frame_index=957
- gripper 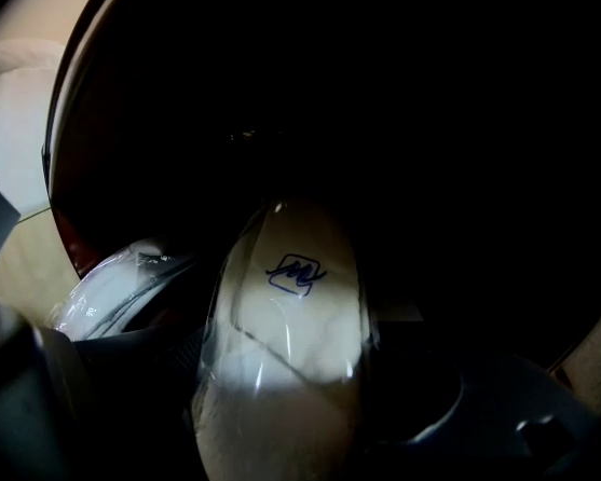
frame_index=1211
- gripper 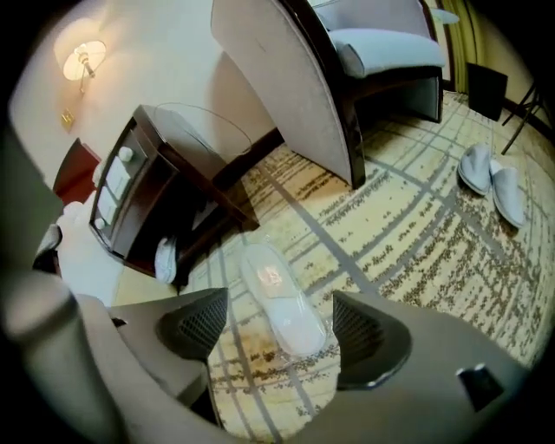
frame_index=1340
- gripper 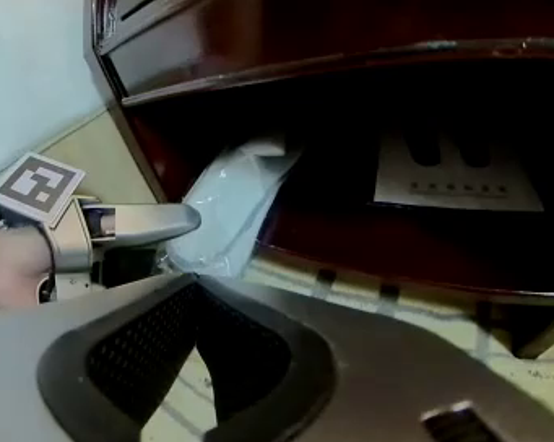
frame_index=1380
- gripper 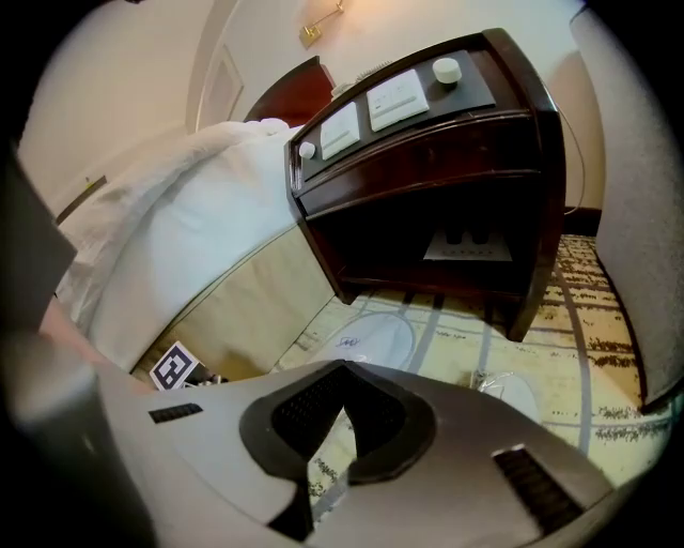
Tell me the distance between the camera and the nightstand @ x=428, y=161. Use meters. 0.172 m
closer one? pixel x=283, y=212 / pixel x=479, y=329 pixel x=479, y=329
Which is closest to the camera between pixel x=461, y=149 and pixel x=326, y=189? pixel x=461, y=149
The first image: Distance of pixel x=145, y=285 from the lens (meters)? 0.147 m
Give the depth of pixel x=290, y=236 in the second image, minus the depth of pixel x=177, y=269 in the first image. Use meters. 0.195 m
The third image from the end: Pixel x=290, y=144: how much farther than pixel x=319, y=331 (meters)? 0.400 m
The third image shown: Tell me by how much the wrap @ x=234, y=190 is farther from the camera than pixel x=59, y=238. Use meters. 0.138 m
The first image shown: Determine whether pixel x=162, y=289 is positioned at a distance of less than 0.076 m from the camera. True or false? false
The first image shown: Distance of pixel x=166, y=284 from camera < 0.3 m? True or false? true
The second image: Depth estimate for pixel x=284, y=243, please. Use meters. 0.383 m
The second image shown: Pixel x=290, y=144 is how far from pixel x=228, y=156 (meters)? 0.397 m
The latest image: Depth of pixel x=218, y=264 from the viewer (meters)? 0.309 m
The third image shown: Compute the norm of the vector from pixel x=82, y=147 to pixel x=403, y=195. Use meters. 0.393 m
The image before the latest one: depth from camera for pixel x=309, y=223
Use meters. 0.294 m
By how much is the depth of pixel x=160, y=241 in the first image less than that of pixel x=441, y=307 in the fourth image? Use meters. 0.198 m
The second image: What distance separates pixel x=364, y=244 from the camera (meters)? 0.268 m
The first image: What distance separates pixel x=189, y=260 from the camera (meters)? 0.207 m
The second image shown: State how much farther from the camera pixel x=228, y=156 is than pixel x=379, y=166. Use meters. 0.388 m
